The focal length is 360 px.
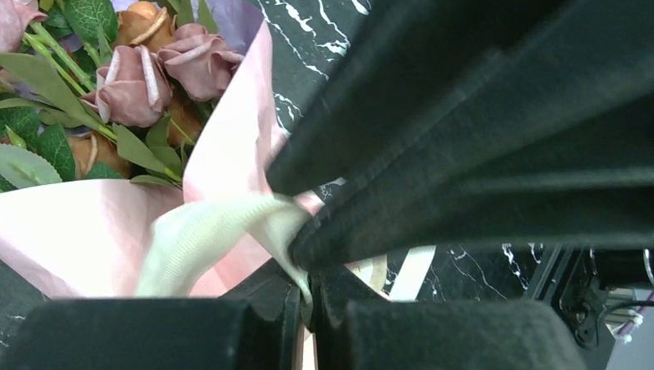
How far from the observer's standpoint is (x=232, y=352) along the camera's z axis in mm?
33

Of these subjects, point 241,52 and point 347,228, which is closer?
point 347,228

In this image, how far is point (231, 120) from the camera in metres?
0.177

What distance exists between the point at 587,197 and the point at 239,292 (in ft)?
0.254

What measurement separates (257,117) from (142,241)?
85 millimetres

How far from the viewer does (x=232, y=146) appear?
176 millimetres

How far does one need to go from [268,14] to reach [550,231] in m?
0.290

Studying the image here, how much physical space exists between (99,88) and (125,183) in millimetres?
47

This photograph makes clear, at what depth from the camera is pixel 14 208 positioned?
14.7cm

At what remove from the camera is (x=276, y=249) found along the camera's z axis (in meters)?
0.100

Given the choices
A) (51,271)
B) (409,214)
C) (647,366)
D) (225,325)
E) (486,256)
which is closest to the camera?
(225,325)

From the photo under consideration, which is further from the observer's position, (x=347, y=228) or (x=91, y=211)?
(x=91, y=211)

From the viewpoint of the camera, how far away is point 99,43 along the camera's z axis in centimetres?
20.3

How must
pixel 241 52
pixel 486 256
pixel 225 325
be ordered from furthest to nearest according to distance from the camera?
pixel 486 256 > pixel 241 52 > pixel 225 325

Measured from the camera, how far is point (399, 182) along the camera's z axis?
6.3 centimetres

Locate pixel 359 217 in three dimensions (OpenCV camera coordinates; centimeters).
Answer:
(0.6, 0.6, 7.2)

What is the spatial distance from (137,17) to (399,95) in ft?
0.688

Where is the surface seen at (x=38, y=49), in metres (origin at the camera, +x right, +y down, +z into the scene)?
(-0.161, -0.075, 0.195)

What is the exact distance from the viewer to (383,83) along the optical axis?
6.7cm

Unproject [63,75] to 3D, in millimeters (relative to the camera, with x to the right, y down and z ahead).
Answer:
(-152, -63, 202)

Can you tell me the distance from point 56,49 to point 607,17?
0.252 meters

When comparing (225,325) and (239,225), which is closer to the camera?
(225,325)

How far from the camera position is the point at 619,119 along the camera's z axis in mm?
54
